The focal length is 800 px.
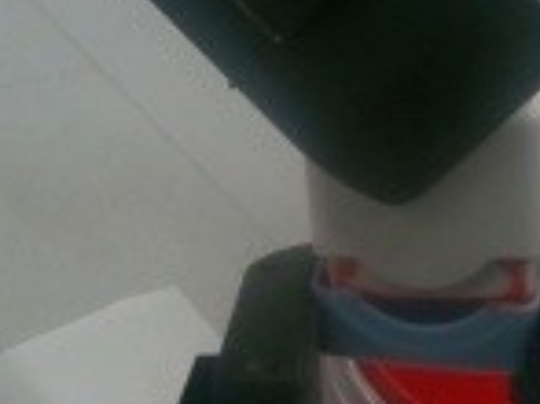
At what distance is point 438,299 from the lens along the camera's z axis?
3.36 inches

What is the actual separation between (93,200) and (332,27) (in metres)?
0.15

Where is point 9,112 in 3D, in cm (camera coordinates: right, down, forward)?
(-7.4, -2.5, 23.9)

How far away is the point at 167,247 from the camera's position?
0.672 feet

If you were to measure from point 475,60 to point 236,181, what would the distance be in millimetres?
162

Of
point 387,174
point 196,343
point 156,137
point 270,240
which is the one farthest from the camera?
point 156,137

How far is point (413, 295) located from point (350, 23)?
0.03 metres

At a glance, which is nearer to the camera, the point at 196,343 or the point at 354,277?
the point at 354,277

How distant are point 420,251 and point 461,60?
21mm

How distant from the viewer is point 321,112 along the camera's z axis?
76 millimetres

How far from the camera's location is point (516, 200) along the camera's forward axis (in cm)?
9.0

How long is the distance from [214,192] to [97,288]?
0.05 meters

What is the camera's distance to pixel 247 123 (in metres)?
0.26

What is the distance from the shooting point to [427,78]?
0.238 ft

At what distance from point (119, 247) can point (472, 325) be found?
130 mm

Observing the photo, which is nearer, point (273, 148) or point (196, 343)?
point (196, 343)

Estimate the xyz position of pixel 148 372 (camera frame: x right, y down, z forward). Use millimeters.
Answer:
(-26, 37, 173)

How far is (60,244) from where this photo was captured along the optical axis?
0.20 metres

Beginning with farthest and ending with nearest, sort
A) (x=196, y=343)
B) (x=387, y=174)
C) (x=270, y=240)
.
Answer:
(x=270, y=240), (x=196, y=343), (x=387, y=174)

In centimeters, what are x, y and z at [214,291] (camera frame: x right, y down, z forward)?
(-1.3, 2.2, 19.5)

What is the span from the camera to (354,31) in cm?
7.2

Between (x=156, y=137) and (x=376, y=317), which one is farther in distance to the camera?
(x=156, y=137)

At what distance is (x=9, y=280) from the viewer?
0.19 metres
